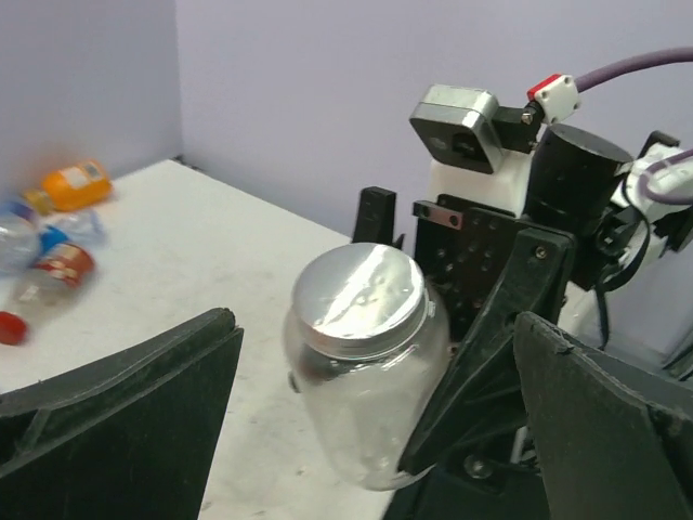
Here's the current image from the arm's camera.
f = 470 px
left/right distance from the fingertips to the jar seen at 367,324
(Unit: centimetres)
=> 0.3cm to the left
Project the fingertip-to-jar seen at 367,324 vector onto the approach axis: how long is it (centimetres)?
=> About 1.0cm
